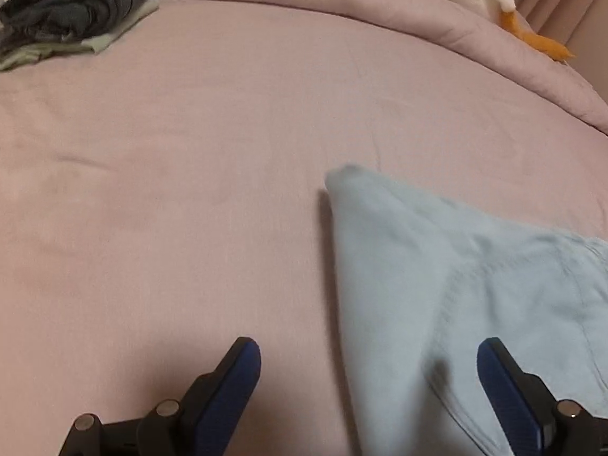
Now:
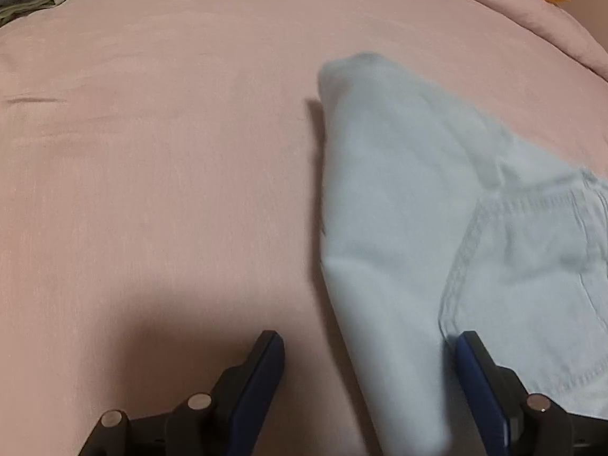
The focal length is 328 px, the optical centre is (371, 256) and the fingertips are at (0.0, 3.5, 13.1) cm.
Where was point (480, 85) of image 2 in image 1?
[479, 167]
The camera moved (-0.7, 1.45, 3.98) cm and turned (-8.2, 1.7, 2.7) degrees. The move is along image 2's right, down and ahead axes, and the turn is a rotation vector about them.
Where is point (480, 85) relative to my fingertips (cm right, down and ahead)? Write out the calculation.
Same point in image 1: (479, 167)
Lens distortion: too large to triangulate
Depth ≈ 26.1 cm
Right of the camera ≈ 10.0 cm
Down from the camera ≈ -15.8 cm
From the fingertips = (right, down, depth) − fingertips = (10.0, -15.8, 26.1) − (0.0, 3.5, 13.1) = (10.0, -19.3, 13.0) cm
Between the fingers? no
